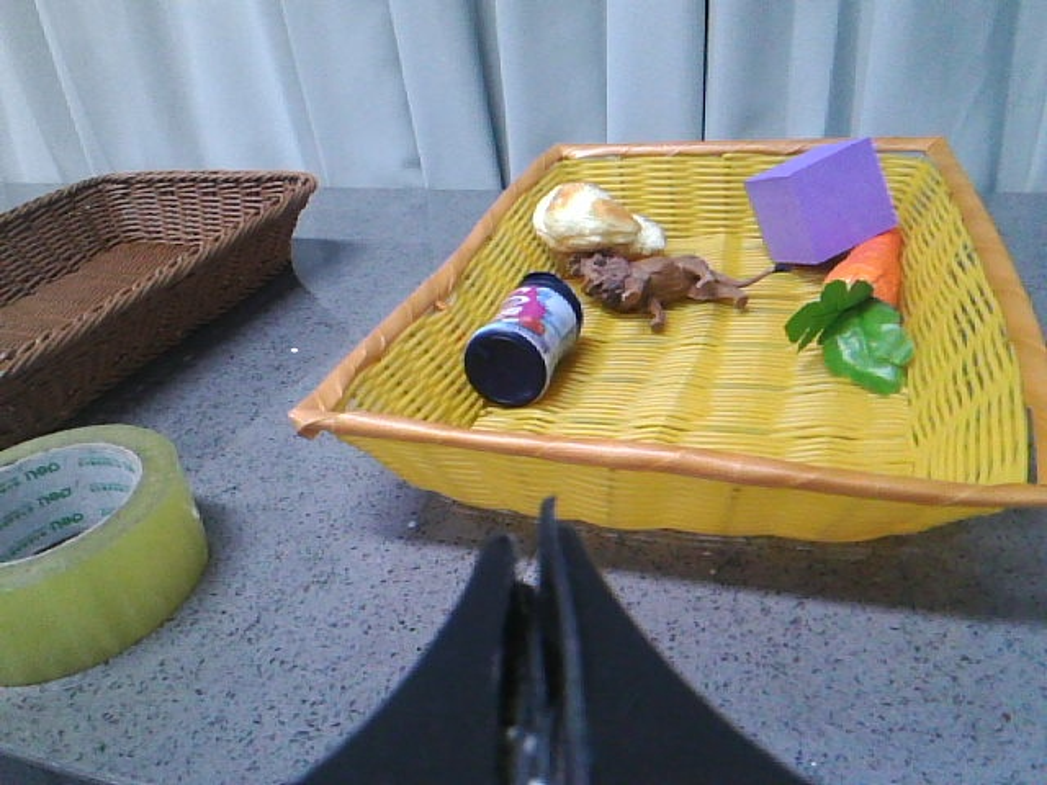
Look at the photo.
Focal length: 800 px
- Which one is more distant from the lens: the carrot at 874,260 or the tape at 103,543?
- Looks like the carrot.
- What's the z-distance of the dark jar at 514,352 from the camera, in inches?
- The depth is 16.4 in.
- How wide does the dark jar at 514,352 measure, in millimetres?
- That'd be about 41 mm.
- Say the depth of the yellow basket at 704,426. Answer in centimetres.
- Roughly 40.8 cm from the viewpoint.
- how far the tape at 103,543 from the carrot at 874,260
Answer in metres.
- About 0.416 m apart.
